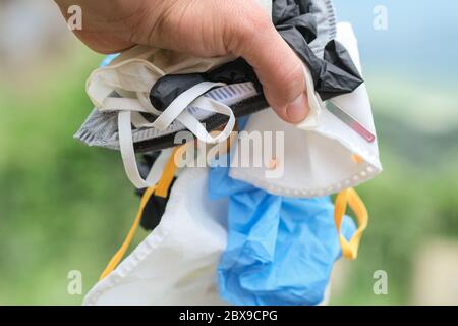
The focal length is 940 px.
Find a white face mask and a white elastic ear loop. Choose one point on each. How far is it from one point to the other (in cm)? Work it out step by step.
White face mask: at (320, 142), depth: about 51.0 cm
White elastic ear loop: at (129, 151), depth: about 44.6 cm
Offset across the image: about 9.7 cm
Depth offset = 51.0 - 44.6 = 6.4 cm
Total distance = sqrt(offset across the image^2 + depth offset^2) = sqrt(9.7^2 + 6.4^2) = 11.6 cm
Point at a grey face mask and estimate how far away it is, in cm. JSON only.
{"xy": [164, 139], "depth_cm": 46.3}
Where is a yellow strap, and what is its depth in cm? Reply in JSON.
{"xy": [144, 202], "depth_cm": 54.7}
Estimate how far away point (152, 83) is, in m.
0.45
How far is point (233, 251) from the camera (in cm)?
51.3
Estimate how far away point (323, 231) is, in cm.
54.5
